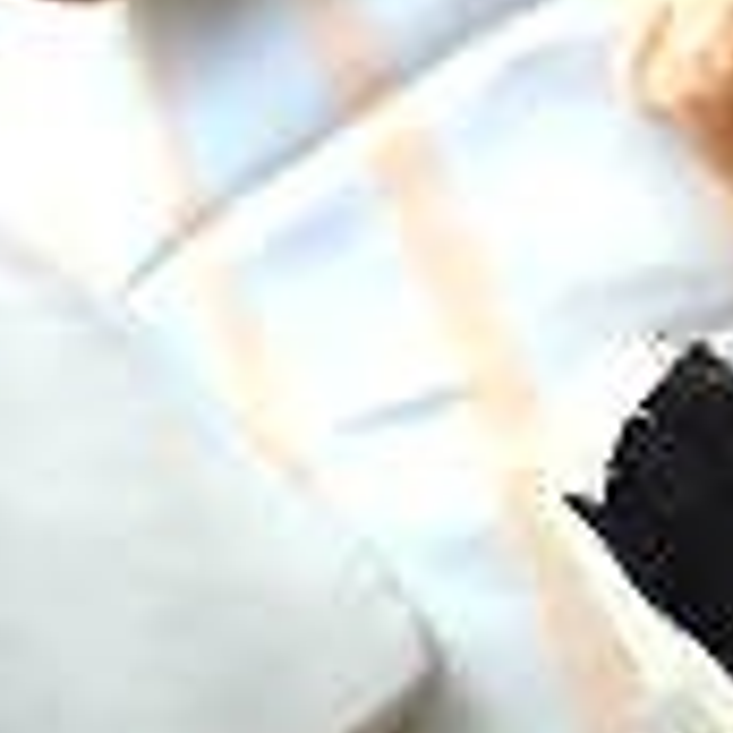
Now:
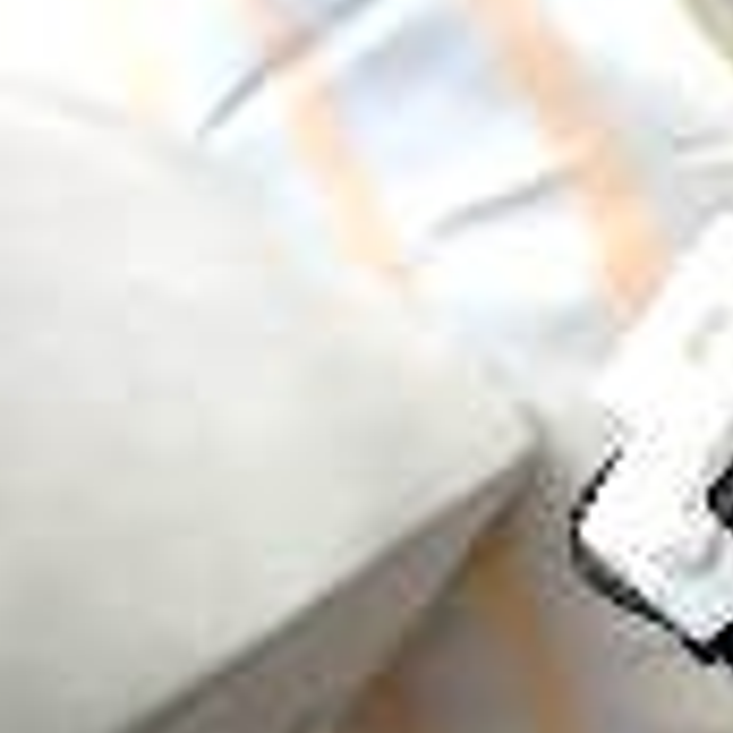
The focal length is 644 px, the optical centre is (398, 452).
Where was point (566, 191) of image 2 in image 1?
[466, 406]
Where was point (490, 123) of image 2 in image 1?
[392, 320]
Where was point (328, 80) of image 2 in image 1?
[235, 261]
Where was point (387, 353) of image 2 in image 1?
[273, 574]
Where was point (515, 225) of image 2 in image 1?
[415, 438]
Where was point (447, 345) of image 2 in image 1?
[346, 553]
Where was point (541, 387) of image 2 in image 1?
[437, 605]
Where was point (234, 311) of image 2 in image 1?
[106, 535]
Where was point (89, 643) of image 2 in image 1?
out of view
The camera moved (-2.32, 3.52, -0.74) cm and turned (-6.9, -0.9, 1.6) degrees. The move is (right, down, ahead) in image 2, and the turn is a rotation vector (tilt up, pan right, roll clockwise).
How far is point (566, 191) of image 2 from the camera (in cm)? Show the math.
In image 1: (466, 406)
Lens distortion: too large to triangulate
Estimated depth ≈ 14.3 cm
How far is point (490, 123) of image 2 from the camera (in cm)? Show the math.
In image 1: (392, 320)
Lens distortion: too large to triangulate
Estimated depth ≈ 14.8 cm
